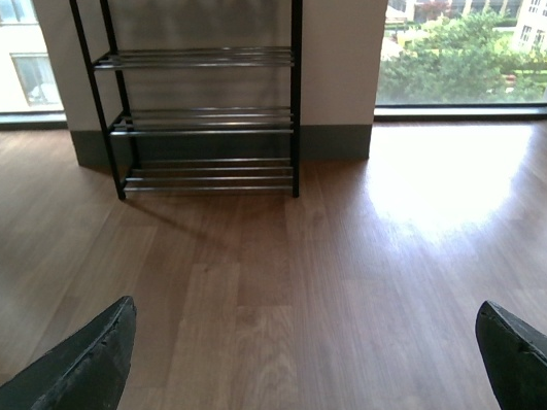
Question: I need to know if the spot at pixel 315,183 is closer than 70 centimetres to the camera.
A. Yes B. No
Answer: B.

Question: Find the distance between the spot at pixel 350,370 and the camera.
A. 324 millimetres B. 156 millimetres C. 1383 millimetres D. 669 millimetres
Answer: D.

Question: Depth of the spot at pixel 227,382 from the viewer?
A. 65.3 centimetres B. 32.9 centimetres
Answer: A.

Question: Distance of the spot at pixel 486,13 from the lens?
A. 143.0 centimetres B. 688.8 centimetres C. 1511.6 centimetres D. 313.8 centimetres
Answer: A.

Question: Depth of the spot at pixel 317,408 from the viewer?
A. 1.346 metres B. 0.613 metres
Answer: B.

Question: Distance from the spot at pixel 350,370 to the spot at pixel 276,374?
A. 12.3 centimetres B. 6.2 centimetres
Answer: A.

